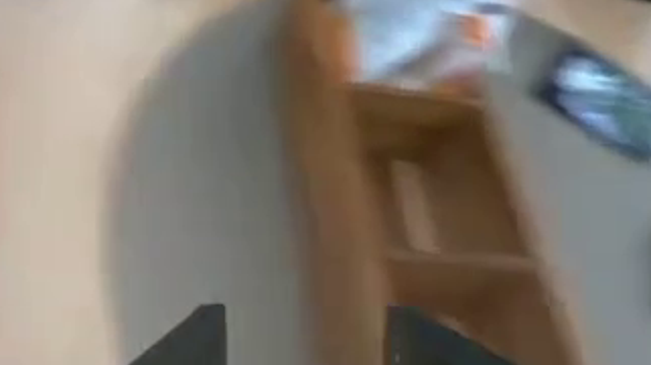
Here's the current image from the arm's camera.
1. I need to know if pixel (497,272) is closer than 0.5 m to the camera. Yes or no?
yes
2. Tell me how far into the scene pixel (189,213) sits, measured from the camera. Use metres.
Depth: 0.259 m.
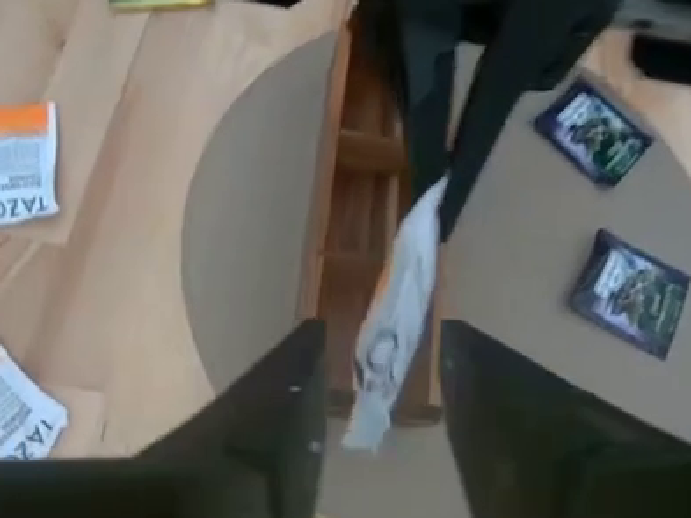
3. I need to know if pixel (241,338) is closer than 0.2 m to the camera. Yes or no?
no
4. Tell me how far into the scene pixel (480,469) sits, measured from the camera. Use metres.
Depth: 0.091 m.
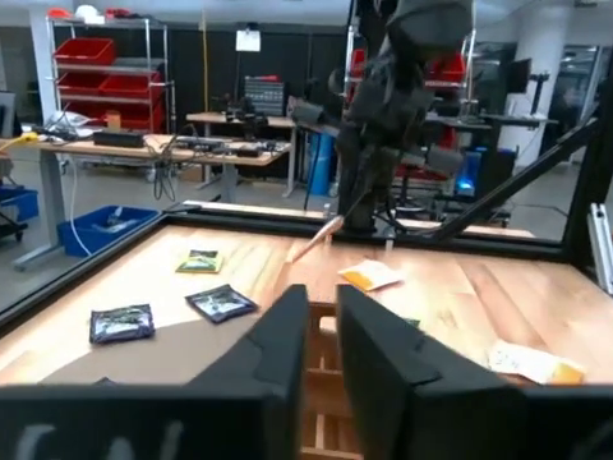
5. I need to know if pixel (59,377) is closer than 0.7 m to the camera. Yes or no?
yes
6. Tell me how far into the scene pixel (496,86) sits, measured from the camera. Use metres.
Depth: 4.028 m.
